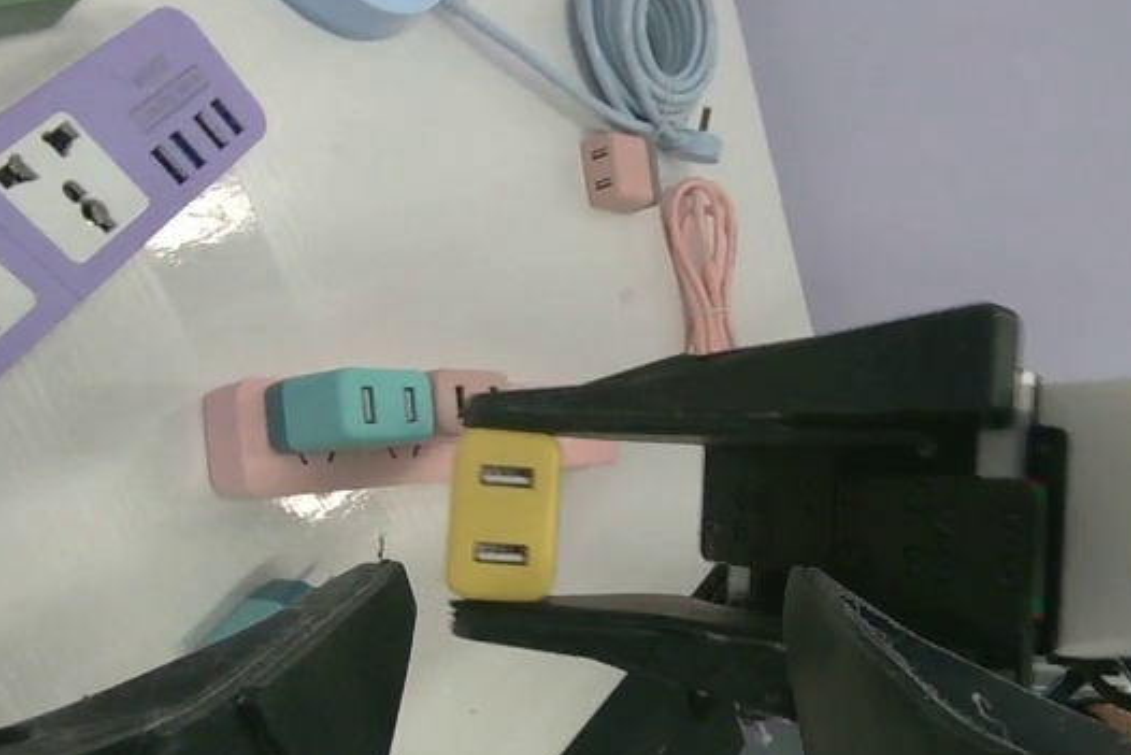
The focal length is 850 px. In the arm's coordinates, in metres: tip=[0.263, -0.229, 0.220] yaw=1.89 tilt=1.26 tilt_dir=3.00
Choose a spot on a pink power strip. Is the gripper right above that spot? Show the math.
Pink power strip: at (235, 435)
Where the gripper would land: (82, 578)
Error right in the picture ≈ 0.037 m
Error up in the picture ≈ 0.051 m
Picture right, in the arm's axes = (cos(yaw), sin(yaw)) = (cos(1.89), sin(1.89)) = (-0.314, 0.949)
Picture up, in the arm's axes = (-sin(yaw), cos(yaw)) = (-0.949, -0.314)
Move = error right × picture right + error up × picture up = 0.037 × (-0.314, 0.949) + 0.051 × (-0.949, -0.314) = (-0.060, 0.019) m
Goal = tip + move = (0.263, -0.229) + (-0.060, 0.019) = (0.203, -0.210) m
Distance to move = √((-0.060)² + 0.019²) = 0.063 m
Lined up (within 0.02 m)? 0.063 ≥ 0.02, so no
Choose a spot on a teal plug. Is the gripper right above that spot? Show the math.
Teal plug: at (355, 416)
Where the gripper would land: (82, 578)
Error right in the picture ≈ 0.050 m
Error up in the picture ≈ 0.054 m
Picture right, in the arm's axes = (cos(yaw), sin(yaw)) = (cos(1.89), sin(1.89)) = (-0.314, 0.949)
Picture up, in the arm's axes = (-sin(yaw), cos(yaw)) = (-0.949, -0.314)
Move = error right × picture right + error up × picture up = 0.050 × (-0.314, 0.949) + 0.054 × (-0.949, -0.314) = (-0.067, 0.030) m
Goal = tip + move = (0.263, -0.229) + (-0.067, 0.030) = (0.196, -0.199) m
Distance to move = √((-0.067)² + 0.030²) = 0.073 m
Lined up (within 0.02 m)? 0.073 ≥ 0.02, so no
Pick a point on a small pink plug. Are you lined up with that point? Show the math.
Small pink plug: at (616, 171)
Where the gripper would land: (82, 578)
Error right in the picture ≈ 0.257 m
Error up in the picture ≈ 0.244 m
Picture right, in the arm's axes = (cos(yaw), sin(yaw)) = (cos(1.89), sin(1.89)) = (-0.314, 0.949)
Picture up, in the arm's axes = (-sin(yaw), cos(yaw)) = (-0.949, -0.314)
Move = error right × picture right + error up × picture up = 0.257 × (-0.314, 0.949) + 0.244 × (-0.949, -0.314) = (-0.312, 0.167) m
Goal = tip + move = (0.263, -0.229) + (-0.312, 0.167) = (-0.049, -0.062) m
Distance to move = √((-0.312)² + 0.167²) = 0.354 m
Lined up (within 0.02 m)? 0.354 ≥ 0.02, so no
